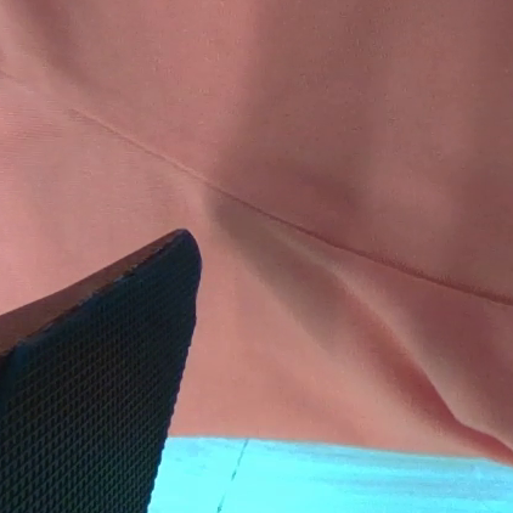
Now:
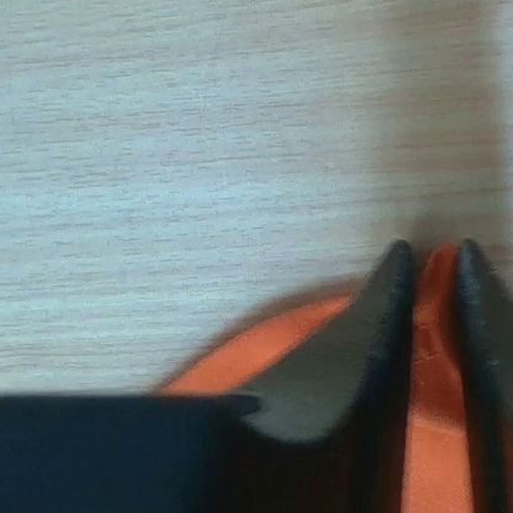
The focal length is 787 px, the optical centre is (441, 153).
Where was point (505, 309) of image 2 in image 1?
on the gripper
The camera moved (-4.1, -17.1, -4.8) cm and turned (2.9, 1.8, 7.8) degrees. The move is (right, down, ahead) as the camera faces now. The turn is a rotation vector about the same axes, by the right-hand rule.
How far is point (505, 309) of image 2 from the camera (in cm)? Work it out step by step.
In image 1: it moves with the camera, so can't triangulate
Estimated depth ≈ 10.4 cm
